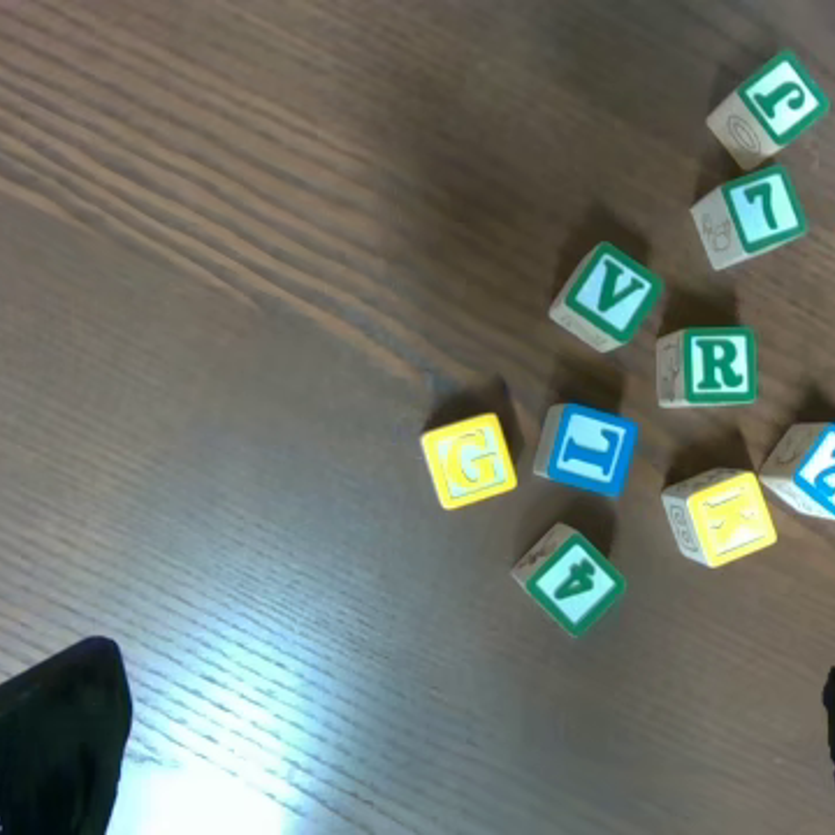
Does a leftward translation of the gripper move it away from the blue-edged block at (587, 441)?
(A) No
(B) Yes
(B)
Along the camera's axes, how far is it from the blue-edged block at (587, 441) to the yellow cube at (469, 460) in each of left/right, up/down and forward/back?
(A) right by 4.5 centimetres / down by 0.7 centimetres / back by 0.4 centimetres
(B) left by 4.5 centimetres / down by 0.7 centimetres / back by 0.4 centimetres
(B)
